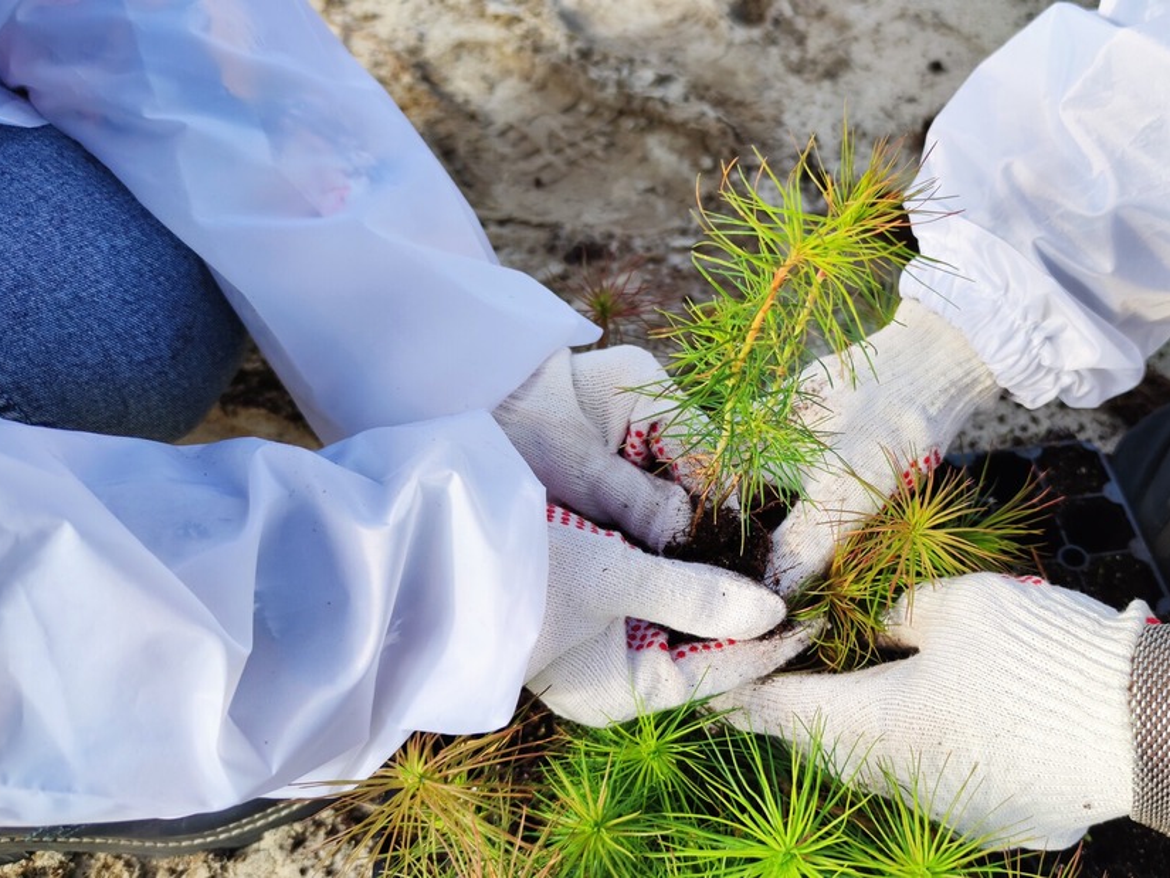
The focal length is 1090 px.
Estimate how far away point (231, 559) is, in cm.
29.1
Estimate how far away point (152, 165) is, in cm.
39.1
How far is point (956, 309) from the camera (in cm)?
42.2
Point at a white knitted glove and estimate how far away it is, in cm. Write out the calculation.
Location: (979, 708)
Endpoints: (714, 705), (1128, 711)
Size in pixels = √((1128 - 714)² + (711 - 705)²) = 414 px
Real size ≈ 14.1 cm
Distance from the camera = focal length · real size / size in pixels = 1090 · 14.1 / 414 = 37.1 cm
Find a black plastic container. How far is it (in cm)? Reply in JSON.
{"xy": [1077, 521], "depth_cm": 48.0}
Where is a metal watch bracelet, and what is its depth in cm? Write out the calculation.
Location: (1159, 729)
Endpoints: (1159, 626), (1159, 831)
Size in pixels = 831 - 626 = 205 px
Real size ≈ 6.6 cm
Distance from the camera = focal length · real size / size in pixels = 1090 · 6.6 / 205 = 35.1 cm
